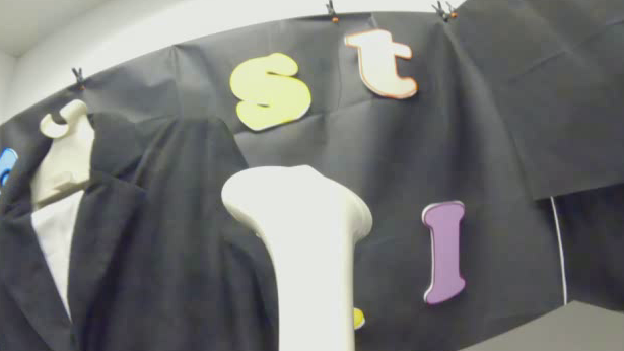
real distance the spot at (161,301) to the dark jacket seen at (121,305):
46 millimeters.
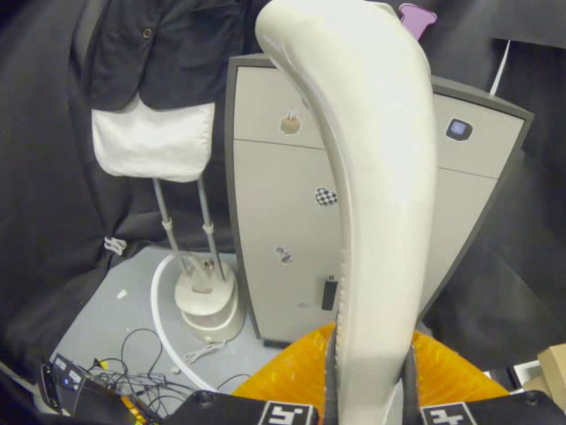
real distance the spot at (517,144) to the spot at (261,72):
477 millimeters.
